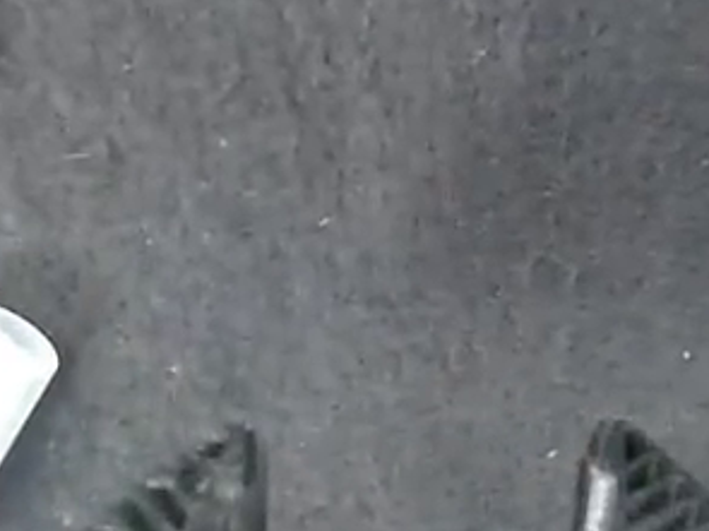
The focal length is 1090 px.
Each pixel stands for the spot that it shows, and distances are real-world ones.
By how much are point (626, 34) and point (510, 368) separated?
46 mm

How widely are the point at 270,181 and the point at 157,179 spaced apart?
15 mm

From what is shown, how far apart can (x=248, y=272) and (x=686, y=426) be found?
0.209 feet

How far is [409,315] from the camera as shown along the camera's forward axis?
149 mm

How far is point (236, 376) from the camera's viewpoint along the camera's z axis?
0.153 meters

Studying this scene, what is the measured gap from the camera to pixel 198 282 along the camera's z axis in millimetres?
150

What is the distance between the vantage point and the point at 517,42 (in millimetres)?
137

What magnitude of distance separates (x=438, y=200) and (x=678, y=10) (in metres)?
0.037

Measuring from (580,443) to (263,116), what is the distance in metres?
0.063

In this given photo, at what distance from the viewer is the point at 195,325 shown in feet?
0.498

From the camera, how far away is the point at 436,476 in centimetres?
15.5

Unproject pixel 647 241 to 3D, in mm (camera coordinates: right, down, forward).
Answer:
(38, -3, 143)

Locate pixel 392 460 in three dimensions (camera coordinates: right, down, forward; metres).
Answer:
(0.006, 0.028, 0.155)

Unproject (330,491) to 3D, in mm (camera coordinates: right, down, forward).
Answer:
(-4, 33, 157)

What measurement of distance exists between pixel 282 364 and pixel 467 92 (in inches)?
1.78

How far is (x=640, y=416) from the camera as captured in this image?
15.0 centimetres

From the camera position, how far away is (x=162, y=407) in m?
0.155

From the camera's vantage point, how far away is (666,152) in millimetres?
140
